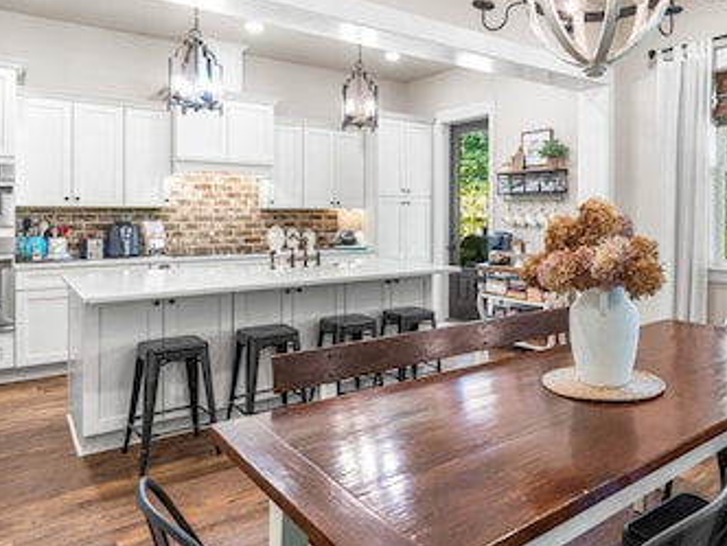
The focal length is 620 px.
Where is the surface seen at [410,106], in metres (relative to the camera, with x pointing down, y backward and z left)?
(-2.03, -7.38, -0.60)

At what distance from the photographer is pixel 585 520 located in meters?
1.26

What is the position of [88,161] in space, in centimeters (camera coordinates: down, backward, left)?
(-96, -562, 220)

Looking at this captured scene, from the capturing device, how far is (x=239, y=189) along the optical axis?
6.56 metres

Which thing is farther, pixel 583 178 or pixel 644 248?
pixel 583 178

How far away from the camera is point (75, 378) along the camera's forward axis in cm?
392

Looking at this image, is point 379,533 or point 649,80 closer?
point 379,533

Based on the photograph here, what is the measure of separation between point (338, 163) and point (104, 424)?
3854 millimetres

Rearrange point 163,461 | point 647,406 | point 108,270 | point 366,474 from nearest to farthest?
point 366,474 → point 647,406 → point 163,461 → point 108,270

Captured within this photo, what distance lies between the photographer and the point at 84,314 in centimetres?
355

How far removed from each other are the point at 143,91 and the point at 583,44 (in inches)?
193

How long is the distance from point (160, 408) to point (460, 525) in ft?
9.83

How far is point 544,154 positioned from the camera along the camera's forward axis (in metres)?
5.15

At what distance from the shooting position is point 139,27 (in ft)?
18.6

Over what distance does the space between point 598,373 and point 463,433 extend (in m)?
0.52

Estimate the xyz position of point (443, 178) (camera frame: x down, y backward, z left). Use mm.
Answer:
(-1082, -6949, -940)

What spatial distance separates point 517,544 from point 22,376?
517 cm

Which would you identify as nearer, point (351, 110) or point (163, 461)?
point (163, 461)

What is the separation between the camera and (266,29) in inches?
217

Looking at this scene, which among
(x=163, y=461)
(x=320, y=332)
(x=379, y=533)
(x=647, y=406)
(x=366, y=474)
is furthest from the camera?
(x=320, y=332)

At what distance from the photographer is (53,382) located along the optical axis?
210 inches

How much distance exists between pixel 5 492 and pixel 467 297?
442 cm

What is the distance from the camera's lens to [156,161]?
5.89 meters
